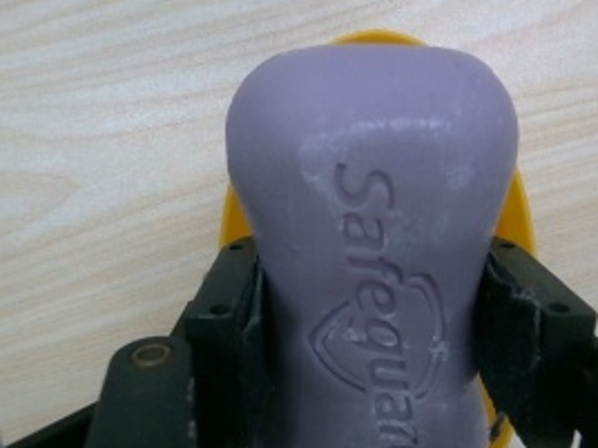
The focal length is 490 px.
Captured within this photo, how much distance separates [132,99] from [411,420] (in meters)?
0.141

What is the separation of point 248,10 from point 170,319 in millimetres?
111

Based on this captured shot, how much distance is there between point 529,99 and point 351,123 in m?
0.127

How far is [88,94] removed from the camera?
0.171 metres

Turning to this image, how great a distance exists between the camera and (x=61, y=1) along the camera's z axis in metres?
0.169

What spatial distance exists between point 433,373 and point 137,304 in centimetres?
12.4

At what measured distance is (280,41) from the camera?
168mm

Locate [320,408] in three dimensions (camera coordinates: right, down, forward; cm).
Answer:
(0.4, 3.1, 7.9)

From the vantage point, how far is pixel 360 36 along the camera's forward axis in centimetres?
16.6

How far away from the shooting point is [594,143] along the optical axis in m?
0.167

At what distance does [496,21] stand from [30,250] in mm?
181

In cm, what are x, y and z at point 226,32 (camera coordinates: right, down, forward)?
(-2.4, -6.5, 16.8)

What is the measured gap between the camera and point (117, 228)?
17.2 centimetres

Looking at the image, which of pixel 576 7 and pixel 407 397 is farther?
pixel 576 7

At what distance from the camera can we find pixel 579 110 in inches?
6.55

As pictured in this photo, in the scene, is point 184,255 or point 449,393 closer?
point 449,393

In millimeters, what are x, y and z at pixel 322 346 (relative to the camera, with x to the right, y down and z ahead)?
(4, 20, 78)

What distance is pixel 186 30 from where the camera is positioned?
169mm

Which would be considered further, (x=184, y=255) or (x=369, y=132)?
(x=184, y=255)

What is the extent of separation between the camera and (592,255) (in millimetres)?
169
